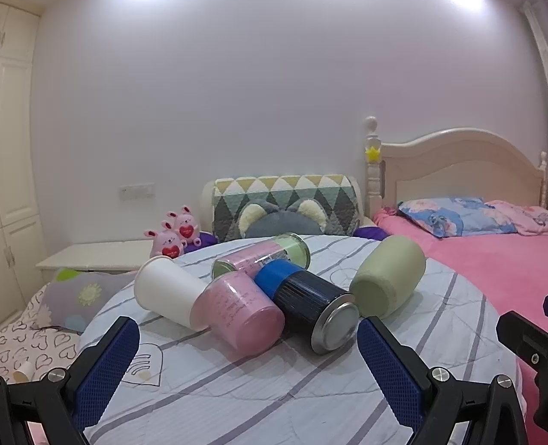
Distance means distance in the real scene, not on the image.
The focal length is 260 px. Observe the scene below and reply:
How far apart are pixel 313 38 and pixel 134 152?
1164 millimetres

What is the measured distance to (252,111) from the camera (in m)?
1.261

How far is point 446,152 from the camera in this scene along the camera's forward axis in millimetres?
1270

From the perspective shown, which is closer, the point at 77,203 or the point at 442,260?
the point at 442,260

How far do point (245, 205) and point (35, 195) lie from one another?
1.644m

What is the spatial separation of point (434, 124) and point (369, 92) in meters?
0.438

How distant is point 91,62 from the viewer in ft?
3.751

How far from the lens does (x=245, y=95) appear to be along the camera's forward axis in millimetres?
1238

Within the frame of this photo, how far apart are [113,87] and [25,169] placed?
93.6 cm

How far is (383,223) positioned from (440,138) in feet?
2.139

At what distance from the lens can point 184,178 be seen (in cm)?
135.4

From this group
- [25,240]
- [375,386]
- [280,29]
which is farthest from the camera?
[25,240]

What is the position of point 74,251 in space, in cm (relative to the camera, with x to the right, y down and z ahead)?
(-123.9, 16.3, 129.9)

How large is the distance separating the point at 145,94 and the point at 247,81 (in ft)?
1.876

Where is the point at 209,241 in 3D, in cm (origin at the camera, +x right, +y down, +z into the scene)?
(-27.0, 7.9, 108.0)

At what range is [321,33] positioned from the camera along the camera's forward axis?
113.6 cm

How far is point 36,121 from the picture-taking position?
1216 mm

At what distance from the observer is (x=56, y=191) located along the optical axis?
53.65 inches

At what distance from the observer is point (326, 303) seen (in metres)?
0.219

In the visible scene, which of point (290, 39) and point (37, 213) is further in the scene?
point (37, 213)

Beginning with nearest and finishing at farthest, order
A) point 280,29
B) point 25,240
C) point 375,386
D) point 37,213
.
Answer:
point 375,386, point 280,29, point 25,240, point 37,213

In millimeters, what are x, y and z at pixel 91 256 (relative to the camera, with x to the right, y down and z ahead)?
(-1018, 177, 1218)
